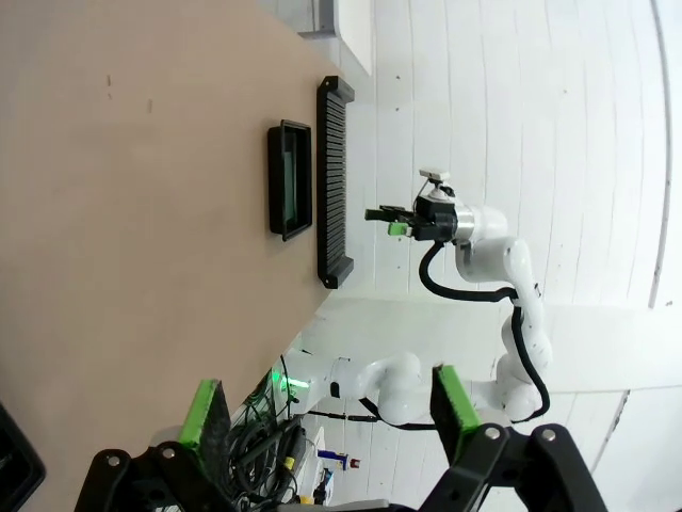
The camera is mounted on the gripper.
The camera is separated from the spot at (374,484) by 247 centimetres.
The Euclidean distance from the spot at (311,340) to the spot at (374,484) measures 125 centimetres.
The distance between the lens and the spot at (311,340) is 225 centimetres.
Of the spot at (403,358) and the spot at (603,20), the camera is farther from the spot at (603,20).
